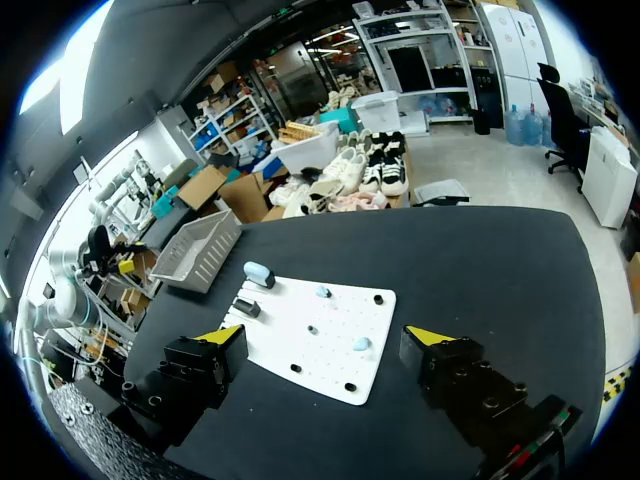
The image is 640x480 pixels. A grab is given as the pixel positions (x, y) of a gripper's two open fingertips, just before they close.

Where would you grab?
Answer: [[361, 331], [361, 359]]

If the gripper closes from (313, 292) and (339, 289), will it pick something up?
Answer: Yes

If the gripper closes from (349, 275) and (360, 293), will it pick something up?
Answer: No

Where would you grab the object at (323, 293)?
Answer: [[322, 305], [328, 284]]

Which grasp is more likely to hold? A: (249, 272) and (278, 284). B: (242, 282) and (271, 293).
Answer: A

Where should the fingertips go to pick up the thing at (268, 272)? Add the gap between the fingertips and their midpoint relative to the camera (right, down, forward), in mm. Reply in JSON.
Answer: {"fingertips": [[252, 292], [269, 263]], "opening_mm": 65, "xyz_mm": [-115, 49, 369]}

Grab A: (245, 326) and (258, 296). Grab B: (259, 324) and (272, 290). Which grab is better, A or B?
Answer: A

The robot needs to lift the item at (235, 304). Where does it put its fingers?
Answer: [[242, 320], [258, 300]]

